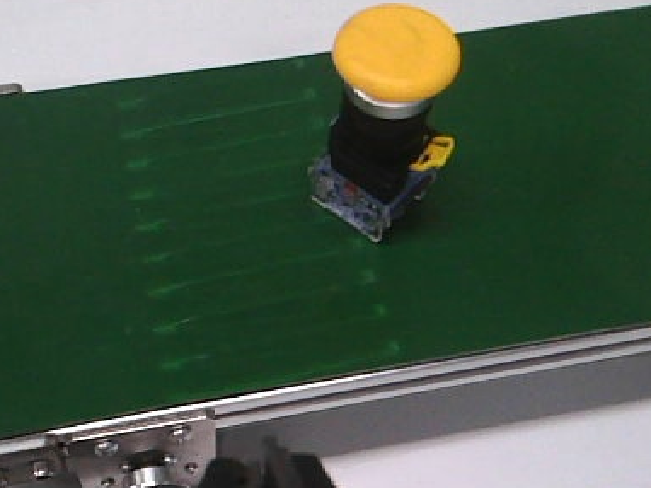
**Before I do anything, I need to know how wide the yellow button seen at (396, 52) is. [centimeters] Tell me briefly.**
My estimate is 3.7 centimetres.

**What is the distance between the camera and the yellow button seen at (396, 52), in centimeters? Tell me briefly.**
Roughly 24.7 centimetres from the viewpoint.

